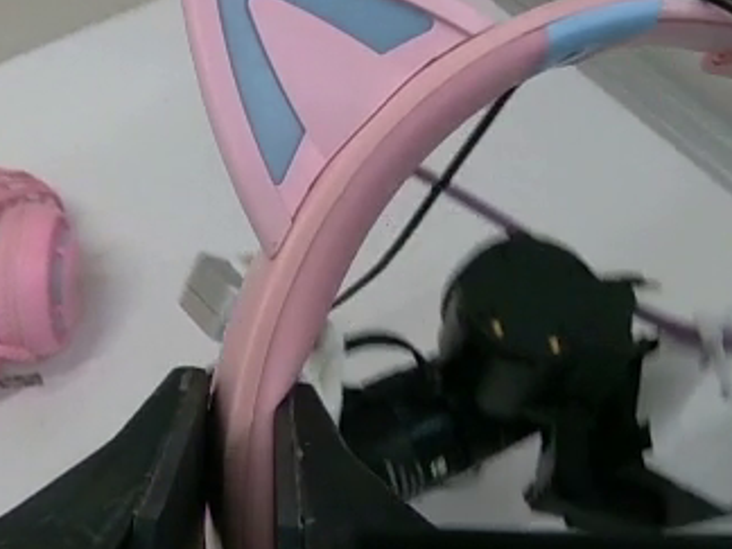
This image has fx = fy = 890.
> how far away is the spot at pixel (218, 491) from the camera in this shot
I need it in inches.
5.1
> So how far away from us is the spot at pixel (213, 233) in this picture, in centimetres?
68.8
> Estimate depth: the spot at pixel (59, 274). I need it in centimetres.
55.8
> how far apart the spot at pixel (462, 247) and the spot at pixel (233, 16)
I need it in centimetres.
57.7
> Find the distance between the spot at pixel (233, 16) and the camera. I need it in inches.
5.2
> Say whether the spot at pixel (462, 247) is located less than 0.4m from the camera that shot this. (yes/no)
no
